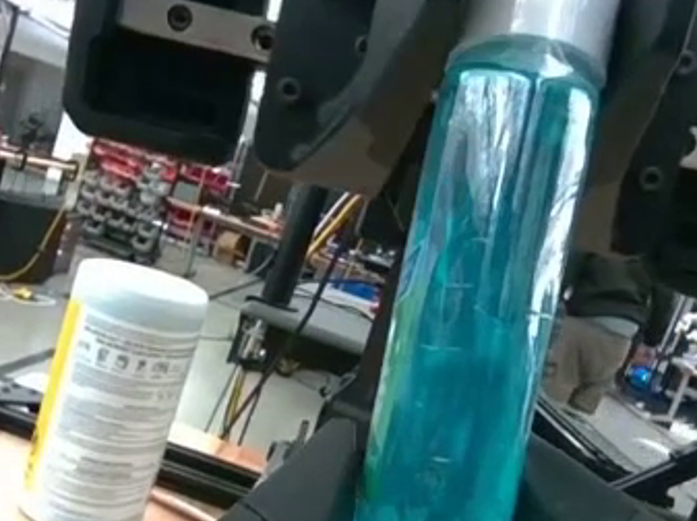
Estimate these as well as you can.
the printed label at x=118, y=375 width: 93 mm
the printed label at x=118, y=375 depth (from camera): 506 mm
